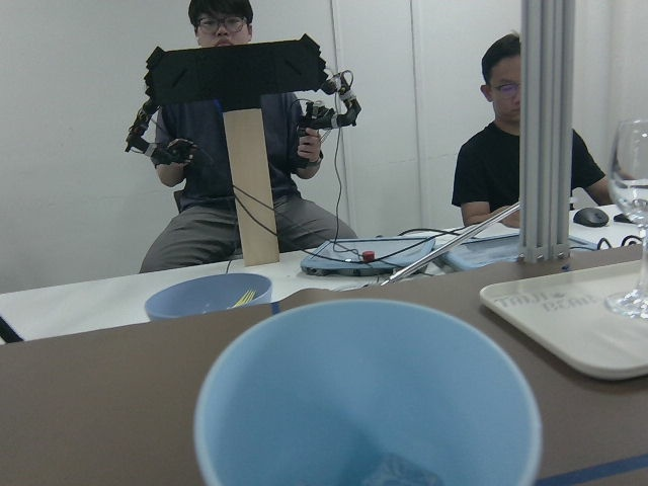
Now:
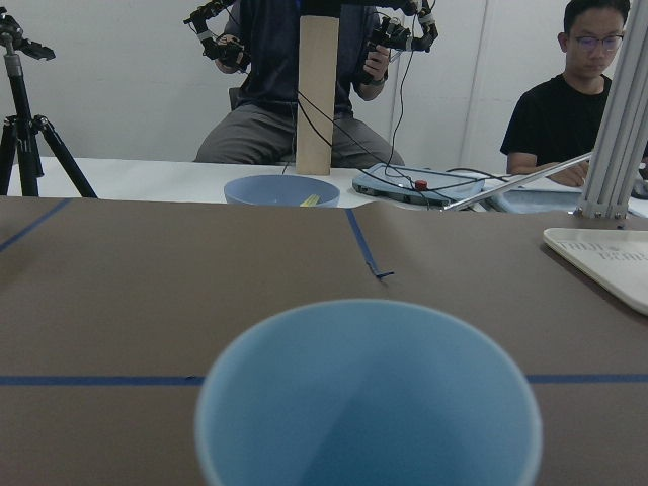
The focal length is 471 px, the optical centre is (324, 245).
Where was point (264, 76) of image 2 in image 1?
[201, 176]
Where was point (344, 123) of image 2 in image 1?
[289, 205]
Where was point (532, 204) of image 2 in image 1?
[484, 254]
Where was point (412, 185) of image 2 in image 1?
[360, 258]
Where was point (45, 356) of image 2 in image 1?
out of view
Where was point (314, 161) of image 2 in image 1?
[261, 250]
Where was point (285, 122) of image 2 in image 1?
[231, 216]
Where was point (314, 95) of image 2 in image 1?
[250, 187]
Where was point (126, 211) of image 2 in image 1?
[23, 354]
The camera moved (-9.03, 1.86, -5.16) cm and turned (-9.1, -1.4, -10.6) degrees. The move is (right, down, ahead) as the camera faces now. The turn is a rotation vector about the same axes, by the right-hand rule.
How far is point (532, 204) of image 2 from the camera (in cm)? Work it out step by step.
Match in image 1: (484, 254)
Lens distortion: small
Corrected for the turn = (484, 254) rotated by (9.1, 1.4, 10.6) degrees = (500, 210)
Disparity in x = 500 − 532 = -32 px
Pixels from centre = 500 − 324 = 176 px
Depth = (focal length × move right − pixels from centre × move ahead) ÷ disparity = (471 × (-9.03) − 176 × (-5.16)) ÷ (-32) = (-4253.13 − (-908.16)) ÷ (-32) = -3344.97 ÷ (-32) = 104.5 cm
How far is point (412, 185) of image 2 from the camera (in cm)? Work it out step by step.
Match in image 1: (360, 258)
Lens distortion: small
Corrected for the turn = (360, 258) rotated by (9.1, 1.4, 10.6) degrees = (376, 191)
Disparity in x = 376 − 412 = -36 px
Pixels from centre = 376 − 324 = 52 px
Depth = (focal length × move right − pixels from centre × move ahead) ÷ disparity = (471 × (-9.03) − 52 × (-5.16)) ÷ (-36) = (-4253.13 − (-268.32)) ÷ (-36) = -3984.81 ÷ (-36) = 110.7 cm
